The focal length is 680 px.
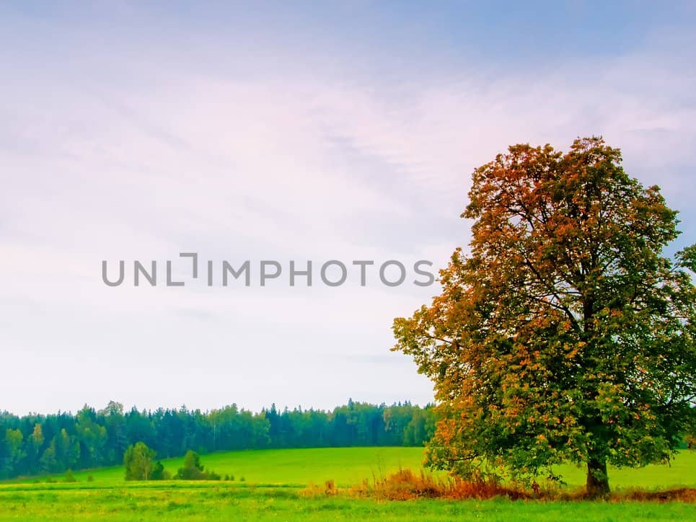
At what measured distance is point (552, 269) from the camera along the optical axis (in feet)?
102

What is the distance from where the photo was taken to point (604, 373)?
94.2 ft

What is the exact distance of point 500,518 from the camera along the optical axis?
20.4 metres

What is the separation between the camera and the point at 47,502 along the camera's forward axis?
101ft

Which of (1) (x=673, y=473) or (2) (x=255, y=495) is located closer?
(2) (x=255, y=495)

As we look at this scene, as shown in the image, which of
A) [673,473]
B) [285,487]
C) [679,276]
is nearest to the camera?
[679,276]

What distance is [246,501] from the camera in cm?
2953

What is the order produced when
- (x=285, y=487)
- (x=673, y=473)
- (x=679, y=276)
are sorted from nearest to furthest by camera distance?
(x=679, y=276), (x=285, y=487), (x=673, y=473)

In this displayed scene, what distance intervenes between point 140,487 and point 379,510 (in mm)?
30206

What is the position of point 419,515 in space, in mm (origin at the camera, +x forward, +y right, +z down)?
(21379, 2146, 7874)

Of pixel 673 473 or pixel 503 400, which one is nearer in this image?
pixel 503 400

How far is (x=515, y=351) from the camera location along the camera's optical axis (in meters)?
30.1

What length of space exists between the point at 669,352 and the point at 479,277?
26.5ft

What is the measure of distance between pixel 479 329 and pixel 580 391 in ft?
17.1

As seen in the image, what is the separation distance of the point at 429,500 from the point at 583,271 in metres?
12.0

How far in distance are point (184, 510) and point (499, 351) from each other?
1496 cm

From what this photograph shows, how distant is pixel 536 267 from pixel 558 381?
496cm

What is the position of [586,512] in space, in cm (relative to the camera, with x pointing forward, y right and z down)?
(2229, 736, 786)

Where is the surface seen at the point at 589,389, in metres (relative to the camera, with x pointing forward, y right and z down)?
(29.10, 9.69, 5.26)

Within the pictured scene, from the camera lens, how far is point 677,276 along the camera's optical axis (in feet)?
101

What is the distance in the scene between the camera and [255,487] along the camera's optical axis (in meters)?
41.0

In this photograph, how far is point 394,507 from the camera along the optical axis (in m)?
24.8

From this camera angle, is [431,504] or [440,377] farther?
[440,377]
